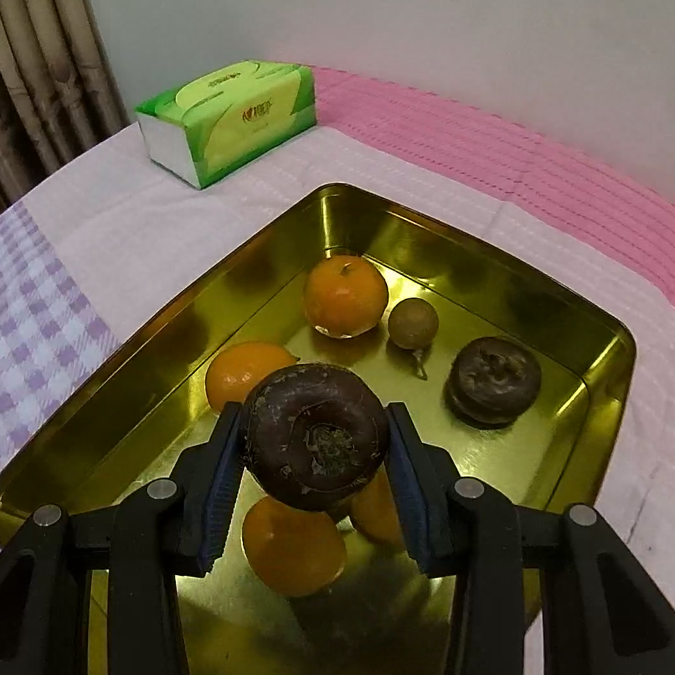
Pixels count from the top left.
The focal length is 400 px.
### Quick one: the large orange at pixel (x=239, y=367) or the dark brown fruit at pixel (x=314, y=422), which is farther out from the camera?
The large orange is further.

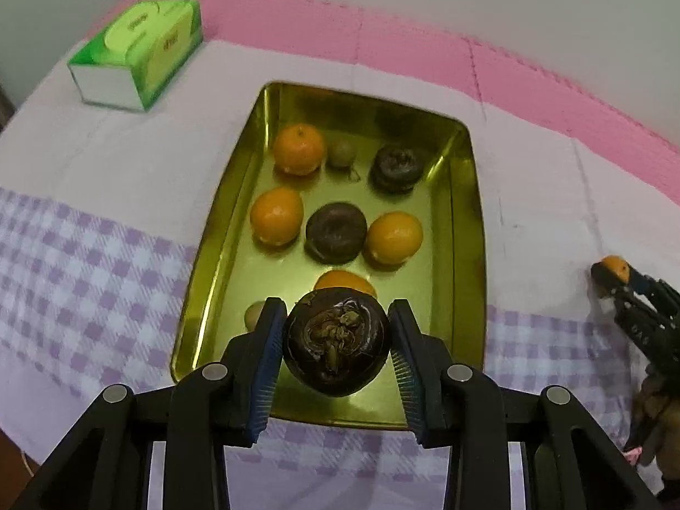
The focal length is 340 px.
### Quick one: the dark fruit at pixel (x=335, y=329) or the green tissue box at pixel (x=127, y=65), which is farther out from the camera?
The green tissue box is further.

